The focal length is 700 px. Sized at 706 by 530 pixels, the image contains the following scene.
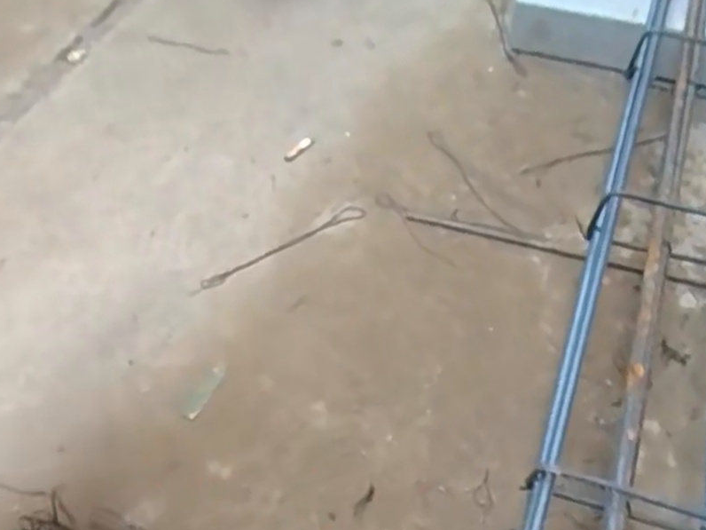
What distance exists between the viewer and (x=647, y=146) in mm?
825

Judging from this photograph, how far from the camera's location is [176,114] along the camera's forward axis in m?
0.913

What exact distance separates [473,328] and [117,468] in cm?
35.8

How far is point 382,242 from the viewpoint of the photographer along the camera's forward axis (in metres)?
0.777

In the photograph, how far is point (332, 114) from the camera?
90.2cm

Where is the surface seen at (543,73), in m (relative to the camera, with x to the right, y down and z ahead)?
(0.257, -0.258, 0.929)

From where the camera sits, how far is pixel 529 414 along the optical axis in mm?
627

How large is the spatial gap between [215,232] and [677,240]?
1.685 feet

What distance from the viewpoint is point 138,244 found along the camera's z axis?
78.0 cm

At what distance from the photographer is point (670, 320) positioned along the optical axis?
0.685 m

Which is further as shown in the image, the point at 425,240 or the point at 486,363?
the point at 425,240

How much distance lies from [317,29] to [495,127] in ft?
1.026

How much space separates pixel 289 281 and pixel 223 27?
454 mm

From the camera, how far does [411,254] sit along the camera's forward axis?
75.7 centimetres

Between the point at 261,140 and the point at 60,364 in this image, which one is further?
the point at 261,140

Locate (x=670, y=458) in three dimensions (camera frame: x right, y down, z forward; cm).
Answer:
(27.8, 16.9, 59.9)

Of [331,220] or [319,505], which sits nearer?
[319,505]

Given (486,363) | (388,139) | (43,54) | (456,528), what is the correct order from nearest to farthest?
(456,528) → (486,363) → (388,139) → (43,54)

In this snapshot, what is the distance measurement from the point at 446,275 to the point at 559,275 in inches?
4.69

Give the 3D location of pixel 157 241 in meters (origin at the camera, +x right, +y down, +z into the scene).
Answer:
(-0.217, -0.027, 0.782)

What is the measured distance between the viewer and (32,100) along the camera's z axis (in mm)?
963

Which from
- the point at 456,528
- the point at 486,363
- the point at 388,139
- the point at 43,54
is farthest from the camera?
the point at 43,54

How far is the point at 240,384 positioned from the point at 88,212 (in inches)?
11.63
